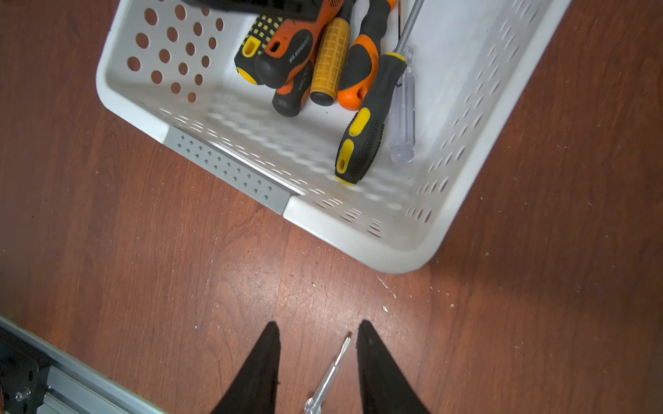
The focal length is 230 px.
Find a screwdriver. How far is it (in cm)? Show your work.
Location: (362, 59)
Edge pixels: (349, 48), (379, 57)
Size in pixels = √((379 - 349)² + (57 - 48)²) = 31 px
Real size ≈ 2.1 cm
Depth = focal length · real size / size in pixels = 230 · 2.1 / 31 = 15.6 cm
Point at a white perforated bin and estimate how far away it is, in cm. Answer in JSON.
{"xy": [480, 42], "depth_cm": 16.2}
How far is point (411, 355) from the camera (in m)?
0.17
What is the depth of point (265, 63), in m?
0.15
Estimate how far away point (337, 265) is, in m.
0.18
